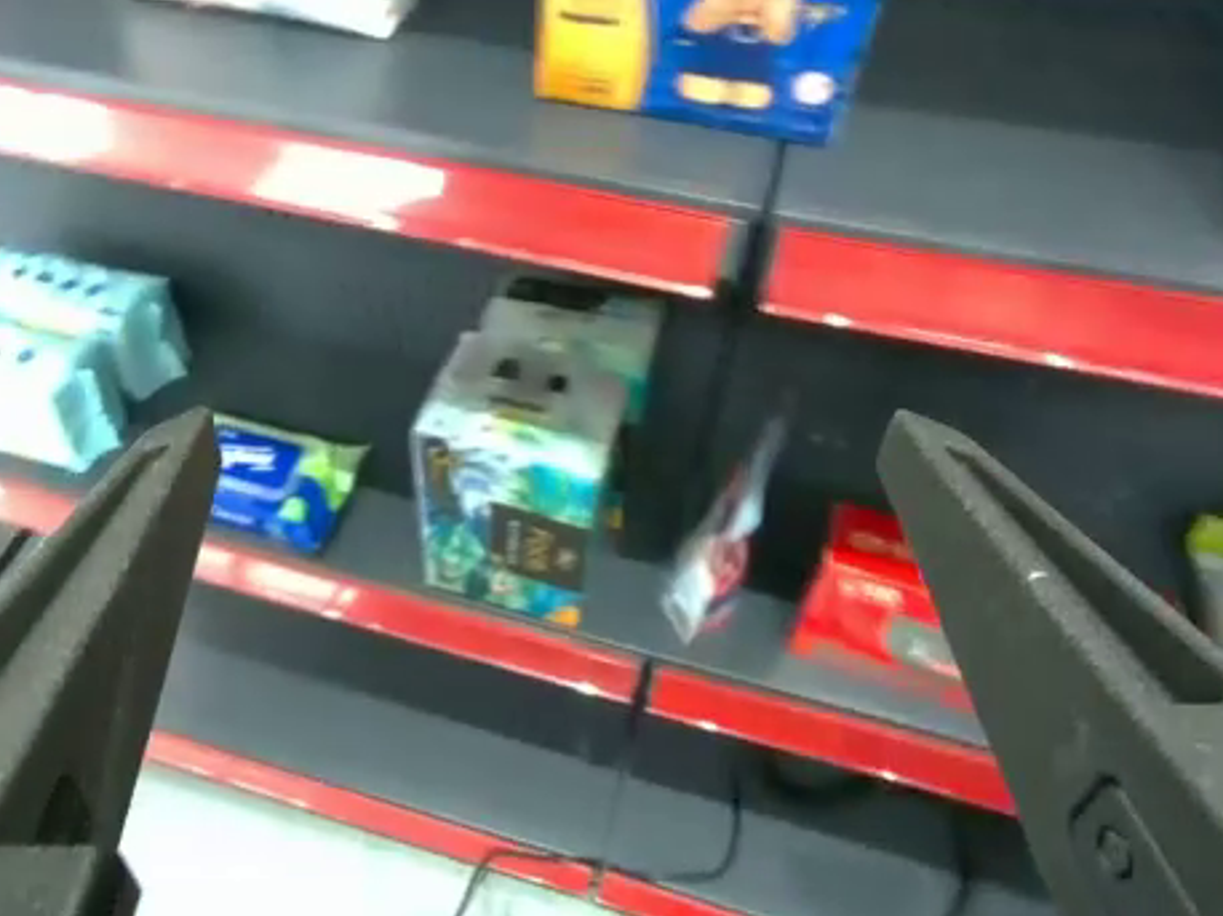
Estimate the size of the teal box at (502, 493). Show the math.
True size ≈ 20.9 cm
Endpoints: (481, 600), (533, 346)
Size in pixels = sqrt((533 - 481)^2 + (600 - 346)^2) = 259 px
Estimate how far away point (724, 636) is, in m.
0.717
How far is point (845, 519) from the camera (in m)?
0.655
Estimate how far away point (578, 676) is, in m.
0.719
